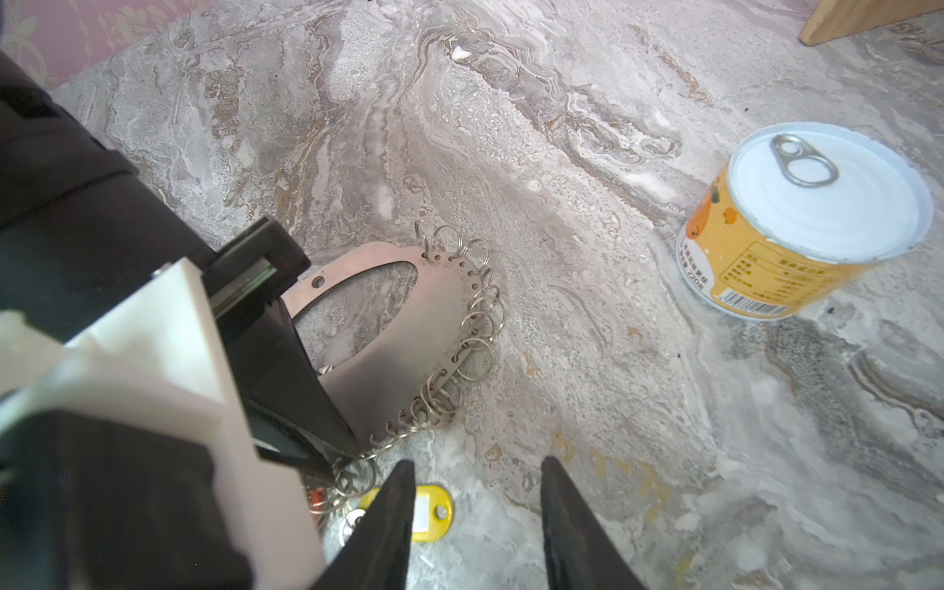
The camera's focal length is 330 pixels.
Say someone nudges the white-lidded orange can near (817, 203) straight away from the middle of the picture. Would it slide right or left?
right

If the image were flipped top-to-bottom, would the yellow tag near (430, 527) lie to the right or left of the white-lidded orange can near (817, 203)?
left

